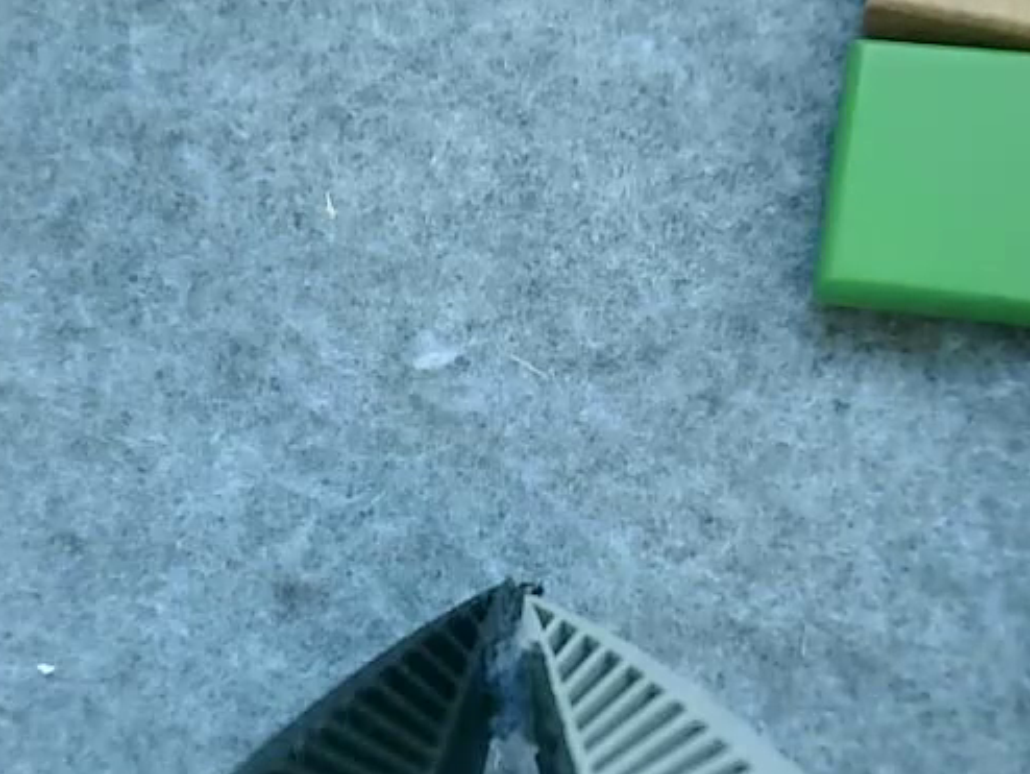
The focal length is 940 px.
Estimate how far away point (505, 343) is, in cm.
13.6
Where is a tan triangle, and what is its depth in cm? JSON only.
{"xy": [985, 3], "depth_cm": 12.4}
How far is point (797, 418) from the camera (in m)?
0.130
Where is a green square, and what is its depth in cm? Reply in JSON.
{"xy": [972, 174], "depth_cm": 12.2}
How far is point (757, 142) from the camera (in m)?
0.135
